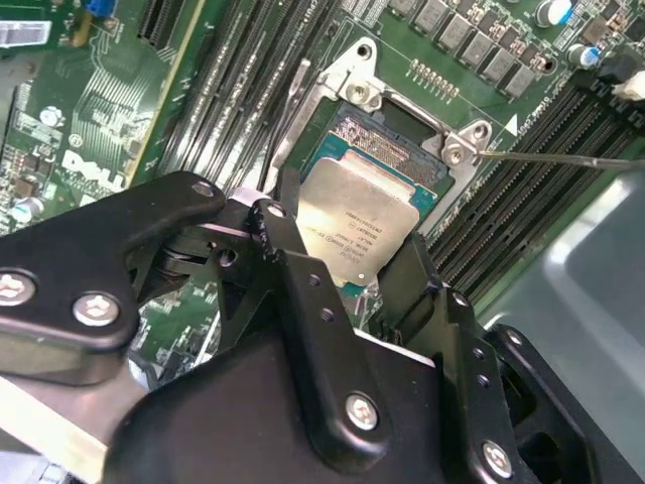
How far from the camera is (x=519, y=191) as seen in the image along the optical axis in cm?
16.7

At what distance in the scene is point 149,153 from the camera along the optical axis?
14.1 centimetres

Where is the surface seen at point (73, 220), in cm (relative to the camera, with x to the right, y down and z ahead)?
(-4.6, -0.4, 7.3)

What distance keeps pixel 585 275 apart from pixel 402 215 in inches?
3.57

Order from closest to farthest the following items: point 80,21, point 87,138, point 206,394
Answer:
point 206,394
point 80,21
point 87,138

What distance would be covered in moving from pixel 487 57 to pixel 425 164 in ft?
0.146

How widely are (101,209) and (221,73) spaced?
0.294 ft

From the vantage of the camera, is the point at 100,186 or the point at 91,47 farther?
the point at 100,186

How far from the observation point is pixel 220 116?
15.7 centimetres

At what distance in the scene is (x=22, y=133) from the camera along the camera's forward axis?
161 mm

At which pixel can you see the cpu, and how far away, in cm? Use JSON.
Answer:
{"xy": [357, 228], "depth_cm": 14.3}

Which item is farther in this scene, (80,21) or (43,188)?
(43,188)

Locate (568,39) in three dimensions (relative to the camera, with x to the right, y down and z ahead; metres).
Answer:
(0.091, -0.074, 0.145)

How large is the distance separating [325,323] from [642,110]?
151mm

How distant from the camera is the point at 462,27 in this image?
13.6cm

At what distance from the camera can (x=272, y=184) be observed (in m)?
0.170

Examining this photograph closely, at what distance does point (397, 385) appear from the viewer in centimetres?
8.0

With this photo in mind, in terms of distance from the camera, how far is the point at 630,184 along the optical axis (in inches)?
6.62
